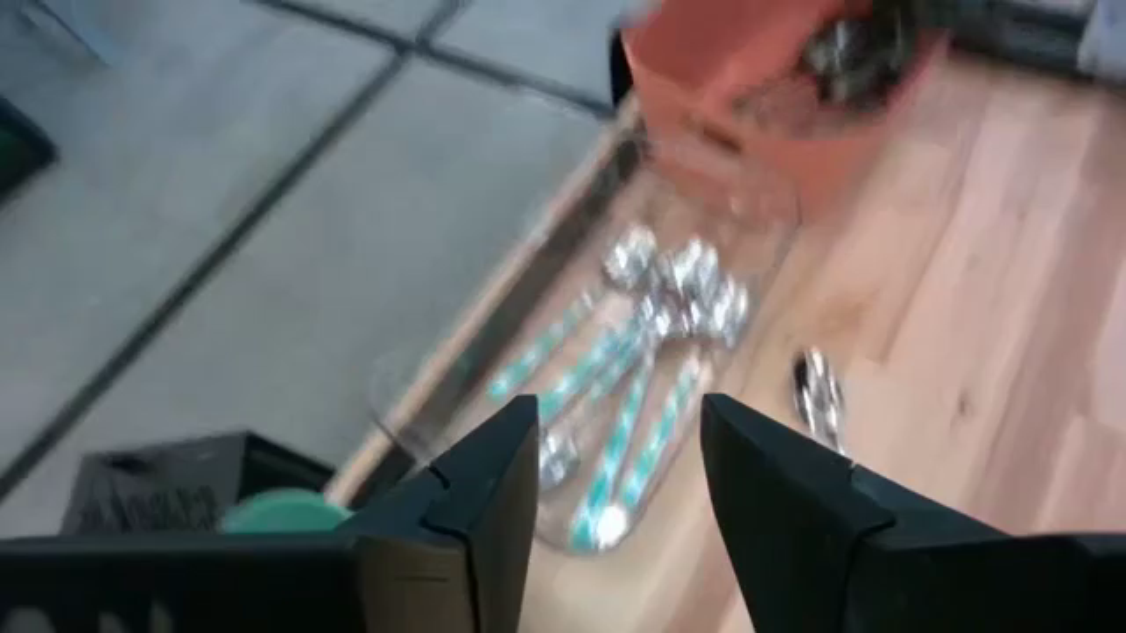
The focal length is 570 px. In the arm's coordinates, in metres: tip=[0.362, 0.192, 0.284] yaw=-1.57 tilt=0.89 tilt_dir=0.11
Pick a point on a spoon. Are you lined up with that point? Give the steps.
Spoon: pixel (627, 261)
Spot straight below the gripper: (648, 584)
Gap right in the image ≈ -0.001 m
Gap up in the image ≈ 0.230 m
Image right, in the arm's axes = (cos(yaw), sin(yaw)) = (cos(-1.57), sin(-1.57)) = (0.001, -1.000)
Image up, in the arm's axes = (-sin(yaw), cos(yaw)) = (1.000, 0.001)
Move = gap right × image right + gap up × image up = -0.001 × (0.001, -1.000) + 0.230 × (1.000, 0.001) = (0.230, 0.001) m
Goal = tip + move = (0.362, 0.192) + (0.230, 0.001) = (0.592, 0.193) m
Length of the move = √(0.230² + 0.001²) = 0.230 m
Lined up (within 0.02 m)? 0.230 ≥ 0.02, so no
